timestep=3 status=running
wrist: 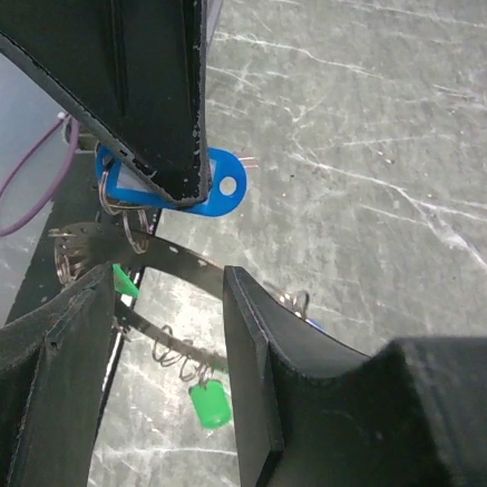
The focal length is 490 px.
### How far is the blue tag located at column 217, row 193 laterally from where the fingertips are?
Right 1.6cm

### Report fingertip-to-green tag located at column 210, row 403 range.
Roughly 25.5cm

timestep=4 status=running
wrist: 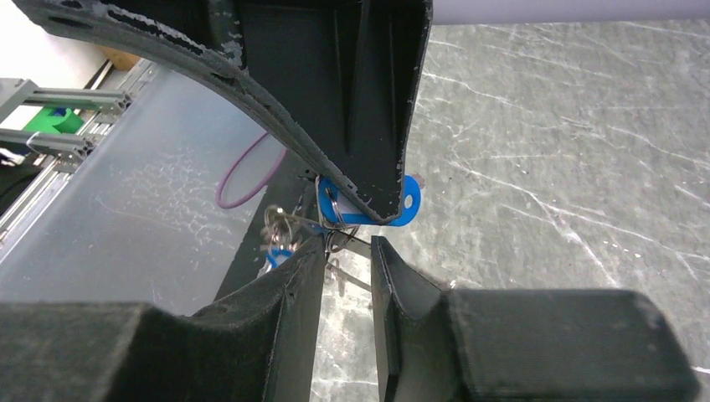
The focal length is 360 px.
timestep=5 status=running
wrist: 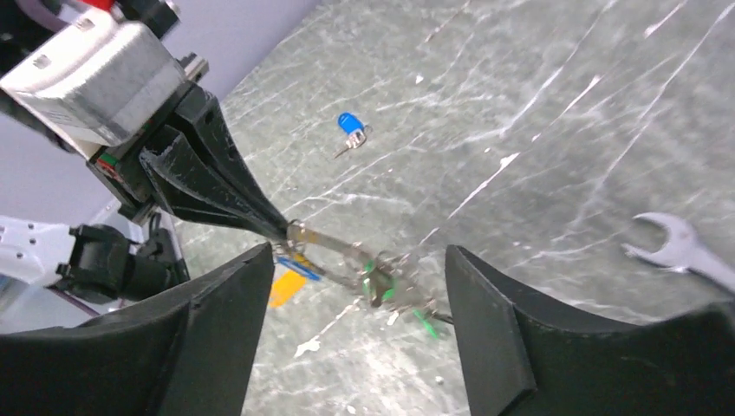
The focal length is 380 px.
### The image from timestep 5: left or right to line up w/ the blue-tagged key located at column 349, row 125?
Left

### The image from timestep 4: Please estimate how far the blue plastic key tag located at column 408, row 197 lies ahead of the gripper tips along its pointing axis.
Roughly 1.8cm

